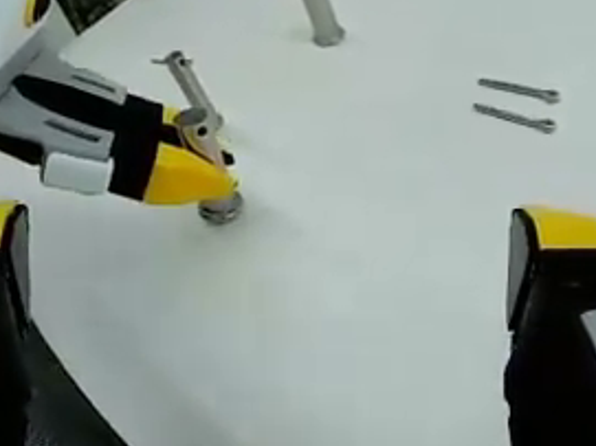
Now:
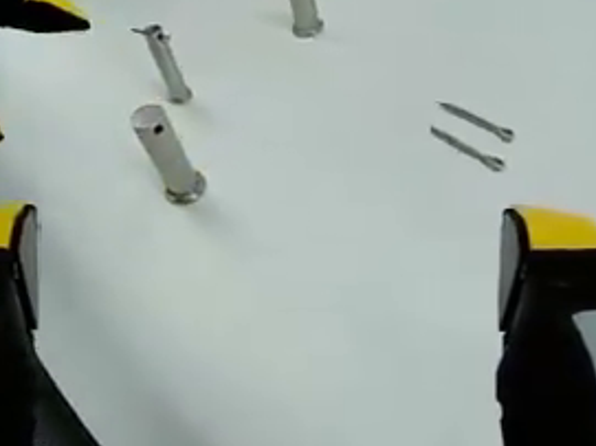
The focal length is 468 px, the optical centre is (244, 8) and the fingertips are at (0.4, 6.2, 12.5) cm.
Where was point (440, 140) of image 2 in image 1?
[484, 115]
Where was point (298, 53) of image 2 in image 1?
[321, 62]
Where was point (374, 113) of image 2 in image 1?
[410, 102]
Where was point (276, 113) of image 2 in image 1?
[308, 121]
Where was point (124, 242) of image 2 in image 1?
[163, 270]
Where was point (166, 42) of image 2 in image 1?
[188, 67]
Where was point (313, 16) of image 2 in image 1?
[333, 25]
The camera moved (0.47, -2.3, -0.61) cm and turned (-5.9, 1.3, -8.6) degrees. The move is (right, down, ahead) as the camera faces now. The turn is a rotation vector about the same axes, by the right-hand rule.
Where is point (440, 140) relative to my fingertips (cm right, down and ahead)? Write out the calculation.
Match in image 1: (484, 115)
Lens distortion: significant, but it mostly cancels in the depth
Without the rotation = (484, 115) rotated by (5.9, -1.3, 8.6) degrees = (451, 97)
Parallax in y = 97 - 140 = -43 px
Pixels from centre = 97 - 8 = 89 px
Depth = (focal length * move down - pixels from centre * move ahead) / parallax = (468 * (-2.3) - 89 * (-0.61)) / (-43) = (-1076.4 - (-54.29)) / (-43) = -1022.11 / (-43) = 23.8 cm
Right of the camera: about 10.9 cm
Down from the camera: about 7.4 cm
Offset = (right, down, depth) - fingertips = (10.9, 7.4, 23.8) - (0.4, 6.2, 12.5) = (10.5, 1.2, 11.3) cm
Between the fingers? no
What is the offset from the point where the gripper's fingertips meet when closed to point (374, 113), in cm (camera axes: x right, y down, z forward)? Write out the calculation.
Match in image 1: (410, 102)
Lens distortion: small
Without the rotation = (410, 102) rotated by (5.9, -1.3, 8.6) degrees = (383, 75)
Parallax in y = 75 - 113 = -38 px
Pixels from centre = 75 - 8 = 67 px
Depth = (focal length * move down - pixels from centre * move ahead) / parallax = (468 * (-2.3) - 67 * (-0.61)) / (-38) = (-1076.4 - (-40.87)) / (-38) = -1035.53 / (-38) = 27.3 cm
Right of the camera: about 8.0 cm
Down from the camera: about 6.4 cm
Offset = (right, down, depth) - fingertips = (8.0, 6.4, 27.3) - (0.4, 6.2, 12.5) = (7.6, 0.2, 14.8) cm
Between the fingers? no
